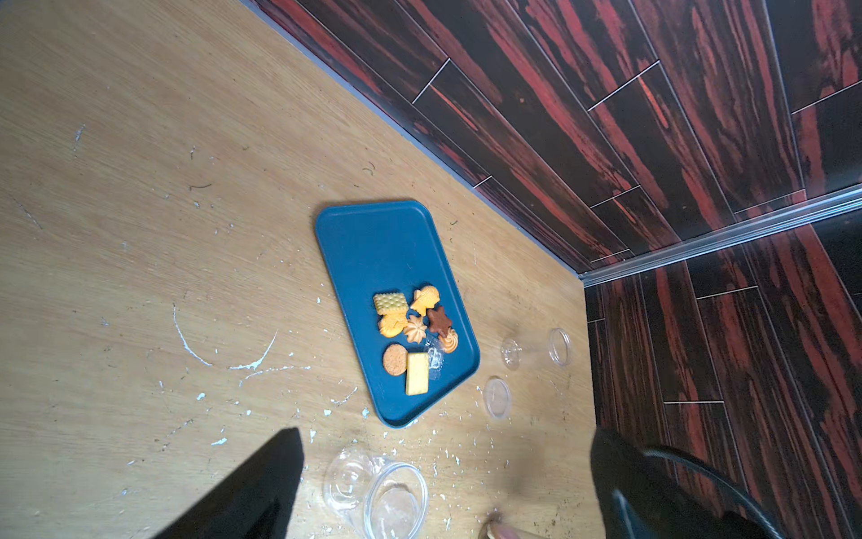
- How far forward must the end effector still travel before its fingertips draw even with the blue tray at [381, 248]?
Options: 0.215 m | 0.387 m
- 0.387 m
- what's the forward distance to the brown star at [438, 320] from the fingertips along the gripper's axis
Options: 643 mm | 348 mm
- 348 mm
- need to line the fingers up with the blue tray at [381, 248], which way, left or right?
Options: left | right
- left
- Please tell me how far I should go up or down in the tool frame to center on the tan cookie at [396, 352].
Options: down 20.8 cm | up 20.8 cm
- down 20.8 cm
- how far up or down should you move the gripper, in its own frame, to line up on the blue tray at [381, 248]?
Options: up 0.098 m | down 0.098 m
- down 0.098 m
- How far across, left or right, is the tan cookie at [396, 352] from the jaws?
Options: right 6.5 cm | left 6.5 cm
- left 6.5 cm
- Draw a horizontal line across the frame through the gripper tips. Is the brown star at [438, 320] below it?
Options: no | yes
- no
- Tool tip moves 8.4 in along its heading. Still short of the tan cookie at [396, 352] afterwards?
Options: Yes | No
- Yes
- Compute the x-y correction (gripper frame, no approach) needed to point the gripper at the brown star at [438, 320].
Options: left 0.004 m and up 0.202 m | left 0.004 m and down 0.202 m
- left 0.004 m and down 0.202 m
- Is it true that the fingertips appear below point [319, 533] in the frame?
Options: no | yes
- no
